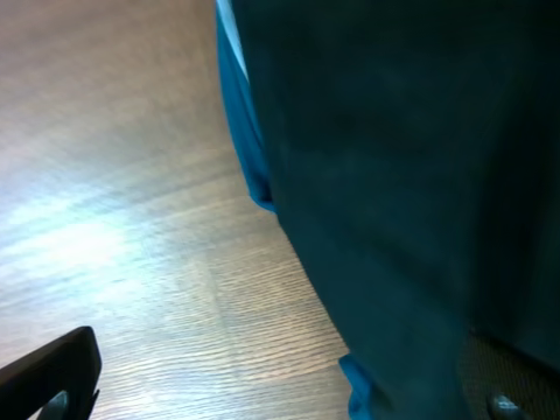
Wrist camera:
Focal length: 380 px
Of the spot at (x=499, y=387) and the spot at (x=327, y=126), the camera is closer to the spot at (x=499, y=387).
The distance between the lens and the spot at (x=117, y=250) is 10.8 inches.
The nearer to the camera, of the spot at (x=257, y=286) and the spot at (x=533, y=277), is the spot at (x=533, y=277).
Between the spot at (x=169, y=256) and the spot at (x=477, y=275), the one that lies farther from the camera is the spot at (x=169, y=256).
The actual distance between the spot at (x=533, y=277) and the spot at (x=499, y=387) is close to 2.9 inches.
